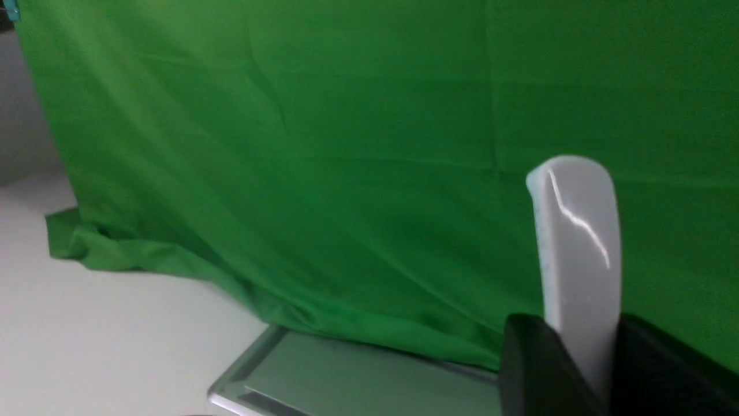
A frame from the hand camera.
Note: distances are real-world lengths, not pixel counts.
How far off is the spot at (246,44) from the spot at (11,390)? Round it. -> 33 centimeters.
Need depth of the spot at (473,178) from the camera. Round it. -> 35 centimeters.
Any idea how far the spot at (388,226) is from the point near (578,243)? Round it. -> 29 centimeters.
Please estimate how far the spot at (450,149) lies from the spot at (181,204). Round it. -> 29 centimeters.
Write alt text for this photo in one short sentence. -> A dark gripper holds a pale, round-ended object in front of a green cloth, with a grey tray below.
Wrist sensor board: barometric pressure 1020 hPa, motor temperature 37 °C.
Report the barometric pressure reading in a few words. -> 1020 hPa
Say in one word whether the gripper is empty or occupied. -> Occupied
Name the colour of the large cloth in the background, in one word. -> Green
